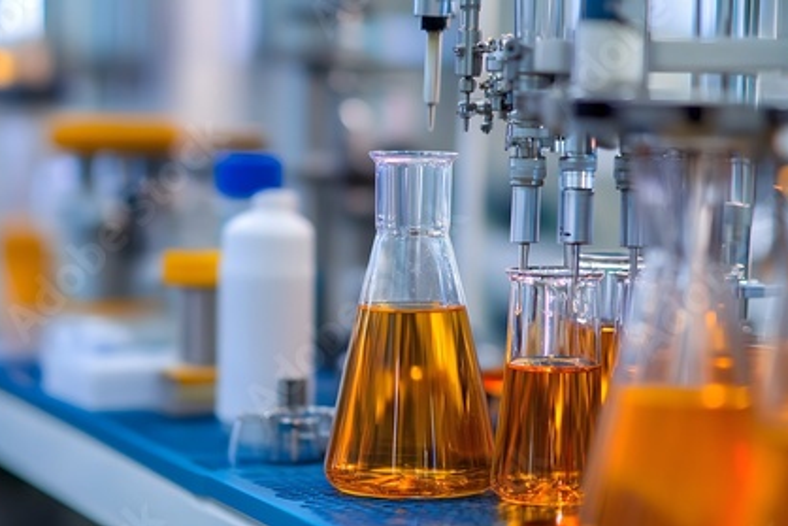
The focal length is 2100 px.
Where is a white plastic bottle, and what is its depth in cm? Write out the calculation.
Location: (264, 304)
Edges: (251, 411), (278, 189)
Size in the image = √((278 - 251)² + (411 - 189)²) = 224 px
True size ≈ 14.6 cm
Depth = focal length × true size / size in the image = 2100 × 14.6 / 224 = 136.9 cm
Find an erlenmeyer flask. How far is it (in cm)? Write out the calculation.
Location: (410, 351)
Edges: (410, 494), (413, 155)
Size in the image = √((413 - 410)² + (494 - 155)²) = 339 px
True size ≈ 18.8 cm
Depth = focal length × true size / size in the image = 2100 × 18.8 / 339 = 116.5 cm
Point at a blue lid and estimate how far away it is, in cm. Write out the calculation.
Location: (246, 174)
Edges: (215, 176), (279, 170)
Size in the image = √((279 - 215)² + (176 - 170)²) = 64 px
True size ≈ 4.4 cm
Depth = focal length × true size / size in the image = 2100 × 4.4 / 64 = 144.4 cm
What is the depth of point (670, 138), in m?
1.000
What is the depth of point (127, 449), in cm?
135.6
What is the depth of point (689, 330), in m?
1.026
